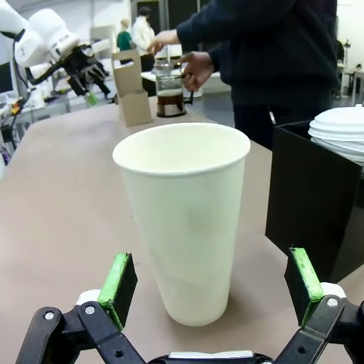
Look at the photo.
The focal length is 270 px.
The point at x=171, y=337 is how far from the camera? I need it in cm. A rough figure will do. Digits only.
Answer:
22
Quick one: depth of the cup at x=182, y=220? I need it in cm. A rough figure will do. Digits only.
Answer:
16
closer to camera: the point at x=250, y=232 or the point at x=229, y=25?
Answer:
point at x=250, y=232
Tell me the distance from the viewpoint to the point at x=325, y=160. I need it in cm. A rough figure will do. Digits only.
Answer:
21
